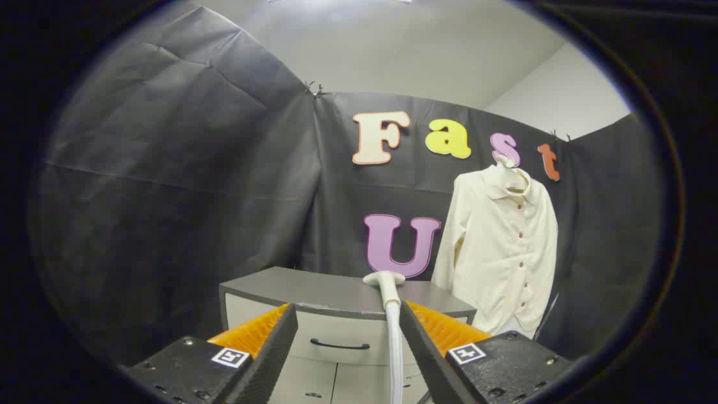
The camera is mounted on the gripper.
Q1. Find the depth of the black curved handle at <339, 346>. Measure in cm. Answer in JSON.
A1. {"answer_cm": 27.7}

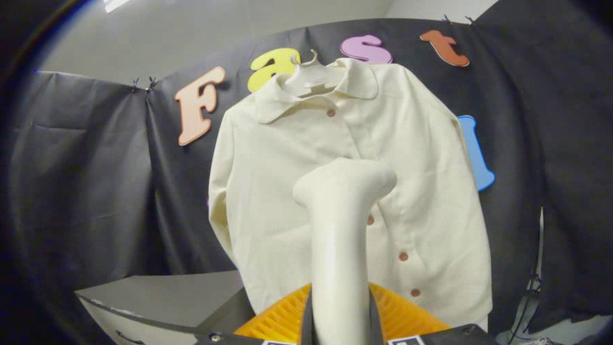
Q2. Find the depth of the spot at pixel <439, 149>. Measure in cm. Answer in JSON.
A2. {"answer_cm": 32.0}

